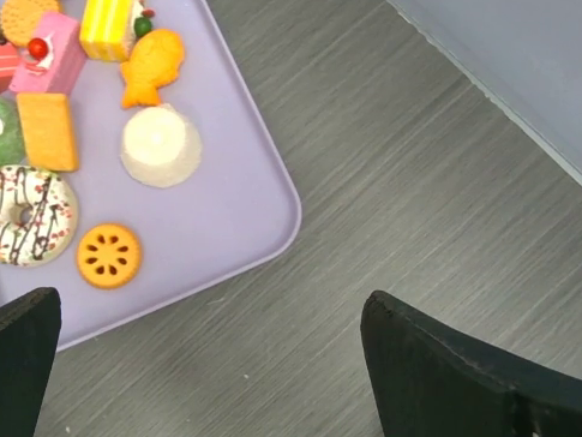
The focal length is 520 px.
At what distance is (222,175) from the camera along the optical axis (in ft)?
1.199

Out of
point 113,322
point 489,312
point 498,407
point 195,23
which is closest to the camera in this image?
point 498,407

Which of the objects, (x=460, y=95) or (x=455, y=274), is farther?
(x=460, y=95)

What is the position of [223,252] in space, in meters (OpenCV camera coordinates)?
(-0.047, 0.024, 0.354)

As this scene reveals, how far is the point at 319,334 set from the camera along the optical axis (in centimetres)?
35.0

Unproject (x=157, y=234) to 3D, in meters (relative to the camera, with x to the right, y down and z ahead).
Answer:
(-0.093, 0.011, 0.353)

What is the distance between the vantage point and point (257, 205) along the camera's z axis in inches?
14.27

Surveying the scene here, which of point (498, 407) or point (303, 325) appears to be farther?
point (303, 325)

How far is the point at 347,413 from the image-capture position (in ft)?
1.115

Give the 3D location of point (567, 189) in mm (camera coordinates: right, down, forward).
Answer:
(186, -19, 384)

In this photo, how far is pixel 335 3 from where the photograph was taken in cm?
40.4

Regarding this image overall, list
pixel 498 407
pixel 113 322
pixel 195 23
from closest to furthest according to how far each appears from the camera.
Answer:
1. pixel 498 407
2. pixel 113 322
3. pixel 195 23

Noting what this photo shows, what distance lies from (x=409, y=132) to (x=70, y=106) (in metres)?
0.238

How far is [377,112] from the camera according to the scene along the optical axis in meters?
0.387

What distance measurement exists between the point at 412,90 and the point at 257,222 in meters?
0.148

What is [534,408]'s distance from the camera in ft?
0.239

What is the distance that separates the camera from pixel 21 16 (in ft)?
1.202

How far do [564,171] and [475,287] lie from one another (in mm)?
105

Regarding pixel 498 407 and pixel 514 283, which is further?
pixel 514 283

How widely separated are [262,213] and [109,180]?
4.38 inches

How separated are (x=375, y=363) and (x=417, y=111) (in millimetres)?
283

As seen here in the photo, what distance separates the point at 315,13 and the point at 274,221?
0.163m

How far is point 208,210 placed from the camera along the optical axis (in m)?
0.359
